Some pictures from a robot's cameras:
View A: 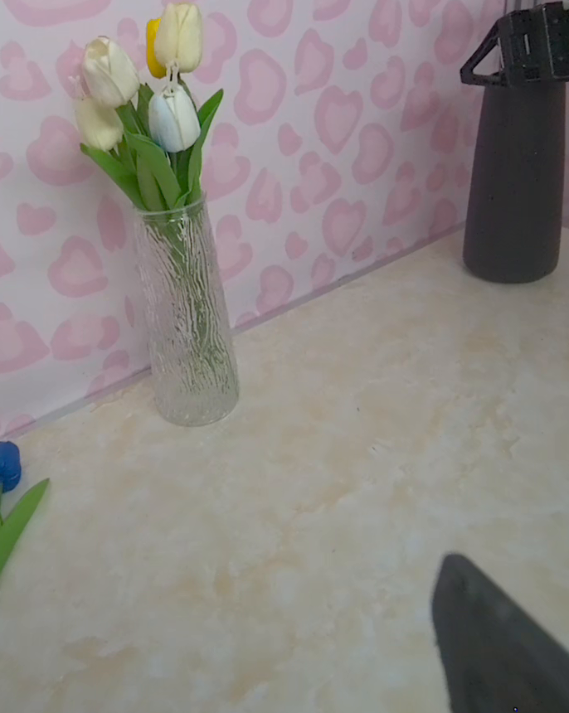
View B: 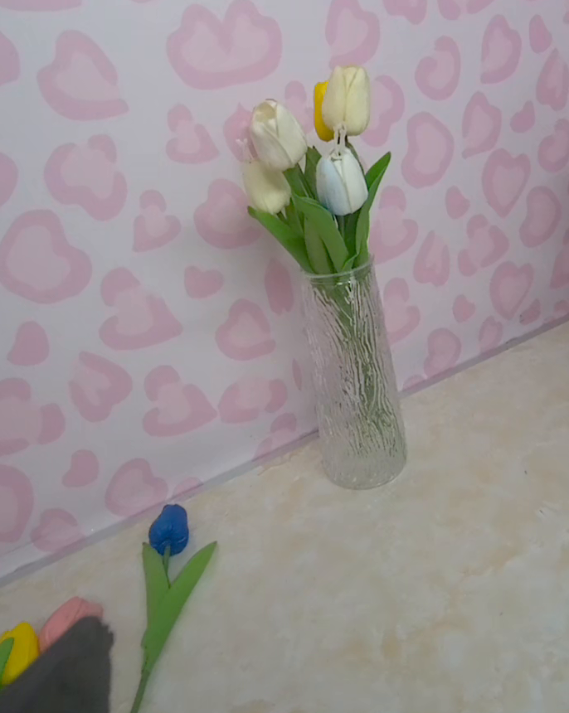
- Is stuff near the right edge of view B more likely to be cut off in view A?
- No.
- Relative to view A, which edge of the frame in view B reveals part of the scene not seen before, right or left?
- Left.
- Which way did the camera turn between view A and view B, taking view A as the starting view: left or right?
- Left.
